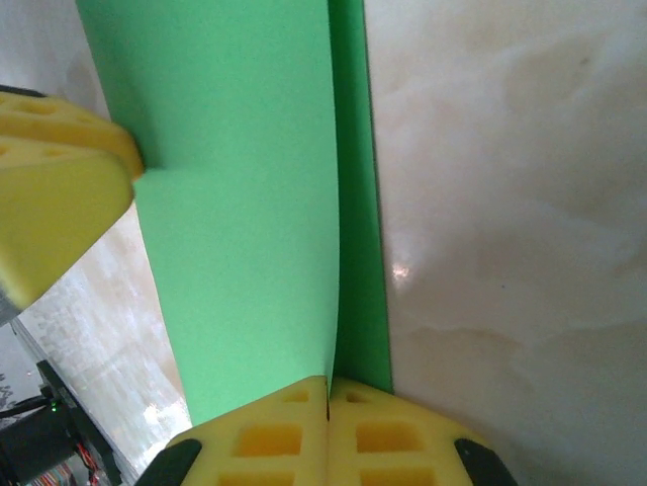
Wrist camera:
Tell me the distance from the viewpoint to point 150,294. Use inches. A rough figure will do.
6 in
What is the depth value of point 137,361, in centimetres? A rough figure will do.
21 cm
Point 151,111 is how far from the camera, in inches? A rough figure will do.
4 in
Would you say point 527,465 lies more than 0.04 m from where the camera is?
Yep
